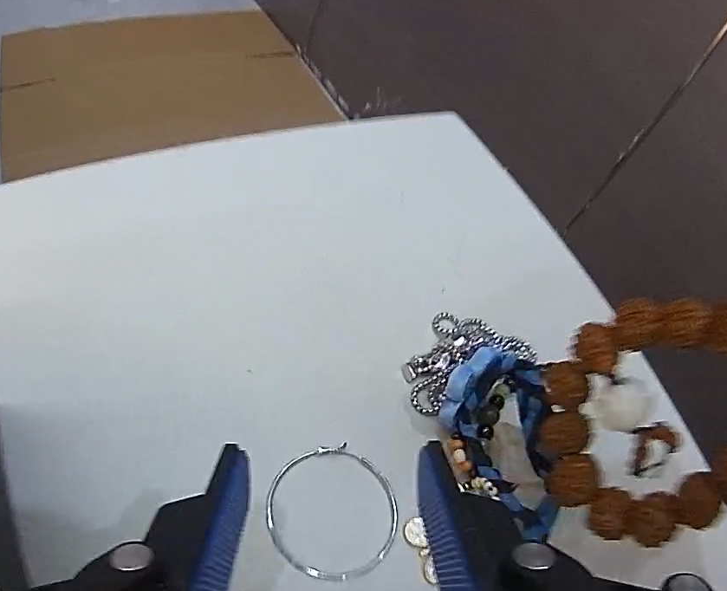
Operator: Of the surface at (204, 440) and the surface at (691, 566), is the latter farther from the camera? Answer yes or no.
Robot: yes
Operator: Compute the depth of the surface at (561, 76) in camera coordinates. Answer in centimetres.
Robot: 66.3 cm
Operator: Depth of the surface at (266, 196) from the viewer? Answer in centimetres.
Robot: 26.8 cm
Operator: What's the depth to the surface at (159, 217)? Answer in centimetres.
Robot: 23.7 cm
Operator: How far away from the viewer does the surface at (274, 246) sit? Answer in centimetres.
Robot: 25.1 cm
